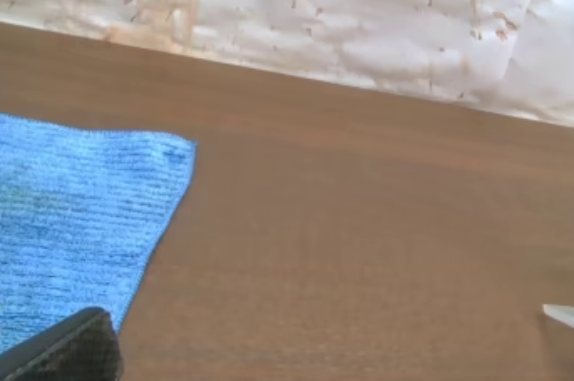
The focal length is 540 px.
Q: Is the blue cloth located at (7, 211) less than 14 cm from the gripper's fingertips? Write 1 for yes and 0 for no.
A: 0
